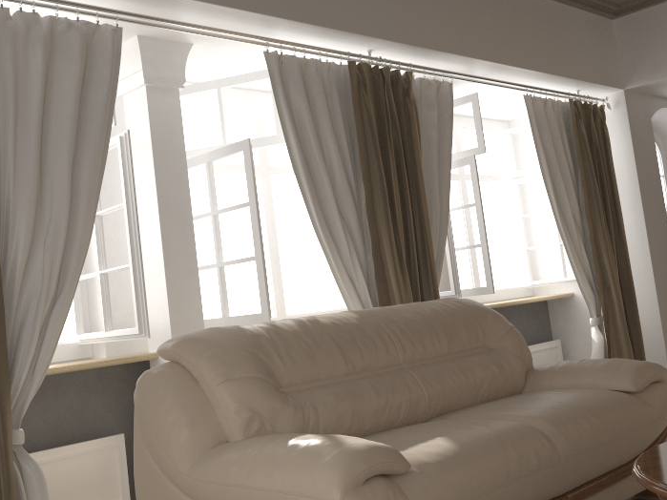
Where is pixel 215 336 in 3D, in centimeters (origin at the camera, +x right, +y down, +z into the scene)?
(-41, 30, 290)

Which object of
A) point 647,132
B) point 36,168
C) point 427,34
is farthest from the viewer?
point 647,132

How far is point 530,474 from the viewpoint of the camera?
9.01 ft

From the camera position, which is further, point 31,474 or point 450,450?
point 31,474

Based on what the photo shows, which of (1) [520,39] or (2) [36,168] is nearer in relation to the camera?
(2) [36,168]

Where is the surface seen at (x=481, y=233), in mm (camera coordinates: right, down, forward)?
(960, -110, 5605)

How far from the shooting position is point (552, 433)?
2.94m

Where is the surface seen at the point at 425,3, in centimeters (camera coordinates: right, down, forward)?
(52, -141, 486)

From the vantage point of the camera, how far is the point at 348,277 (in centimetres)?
433

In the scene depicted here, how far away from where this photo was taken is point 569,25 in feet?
20.1

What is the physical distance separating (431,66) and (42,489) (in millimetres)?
3397

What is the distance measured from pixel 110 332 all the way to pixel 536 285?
4278 millimetres

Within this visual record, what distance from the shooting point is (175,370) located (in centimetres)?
286

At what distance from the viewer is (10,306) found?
3040 millimetres

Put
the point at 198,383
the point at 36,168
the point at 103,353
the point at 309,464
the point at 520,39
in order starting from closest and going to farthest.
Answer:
the point at 309,464 < the point at 198,383 < the point at 36,168 < the point at 103,353 < the point at 520,39

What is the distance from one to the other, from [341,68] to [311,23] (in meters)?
0.44

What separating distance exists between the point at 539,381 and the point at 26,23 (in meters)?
2.60

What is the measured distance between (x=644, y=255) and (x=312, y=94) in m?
3.41

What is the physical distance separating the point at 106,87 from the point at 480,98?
11.6 feet

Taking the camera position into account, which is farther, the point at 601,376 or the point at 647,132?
the point at 647,132

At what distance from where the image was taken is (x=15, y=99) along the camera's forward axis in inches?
122

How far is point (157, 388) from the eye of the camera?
280 centimetres

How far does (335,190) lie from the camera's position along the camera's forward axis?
4.40 metres
